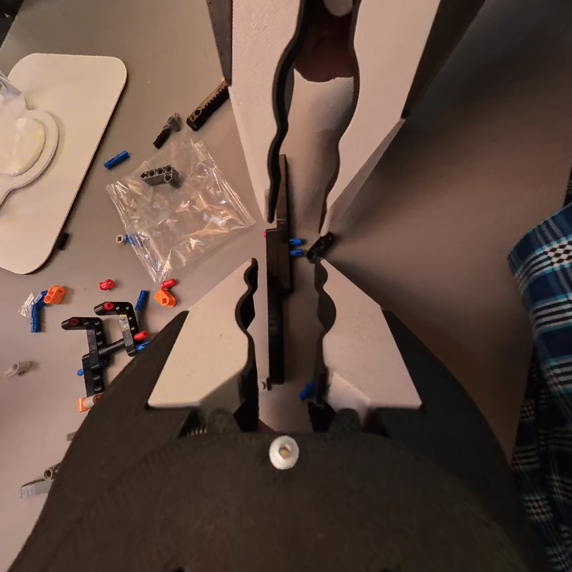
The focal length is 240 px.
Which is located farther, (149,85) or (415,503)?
(149,85)

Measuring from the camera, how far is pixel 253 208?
18.0 cm

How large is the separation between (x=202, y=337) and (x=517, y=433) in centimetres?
17.8

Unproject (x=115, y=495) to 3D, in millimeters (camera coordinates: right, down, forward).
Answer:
(-31, 38, 43)

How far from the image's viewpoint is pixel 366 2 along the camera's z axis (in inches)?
3.12

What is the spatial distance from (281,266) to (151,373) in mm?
105

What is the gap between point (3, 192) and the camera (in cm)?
23.1

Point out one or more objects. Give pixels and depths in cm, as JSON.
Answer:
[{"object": "grey table", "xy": [185, 46], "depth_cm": 22.3}]

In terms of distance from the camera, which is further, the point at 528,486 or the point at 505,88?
the point at 505,88

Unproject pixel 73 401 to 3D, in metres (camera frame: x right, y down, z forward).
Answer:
(-0.163, 0.088, 0.183)

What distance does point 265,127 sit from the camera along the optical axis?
0.352ft

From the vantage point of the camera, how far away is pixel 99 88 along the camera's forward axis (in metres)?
0.234

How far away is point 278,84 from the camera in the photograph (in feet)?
0.326

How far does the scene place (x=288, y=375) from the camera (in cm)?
15.3

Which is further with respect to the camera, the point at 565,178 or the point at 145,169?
the point at 145,169

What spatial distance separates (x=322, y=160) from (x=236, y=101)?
8.6 cm

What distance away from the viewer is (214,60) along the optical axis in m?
0.213

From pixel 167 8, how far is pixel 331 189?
0.292 metres
